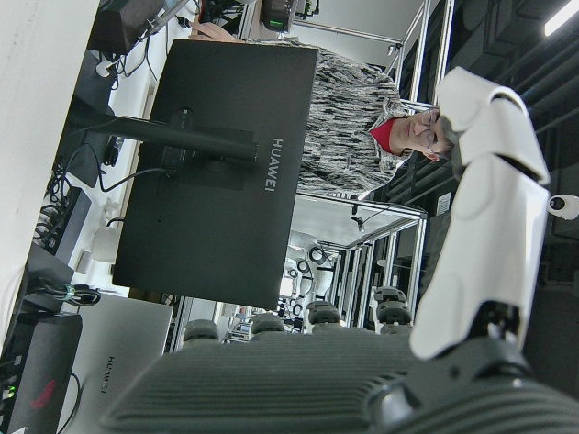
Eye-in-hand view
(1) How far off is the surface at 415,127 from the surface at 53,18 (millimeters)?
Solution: about 1150 mm
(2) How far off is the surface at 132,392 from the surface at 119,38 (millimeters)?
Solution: about 757 mm
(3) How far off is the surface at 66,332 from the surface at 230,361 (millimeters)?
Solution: about 756 mm
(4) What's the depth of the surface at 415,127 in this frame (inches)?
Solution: about 56 in
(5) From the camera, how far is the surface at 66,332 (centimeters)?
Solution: about 75 cm
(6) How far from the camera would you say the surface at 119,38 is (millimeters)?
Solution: about 729 mm
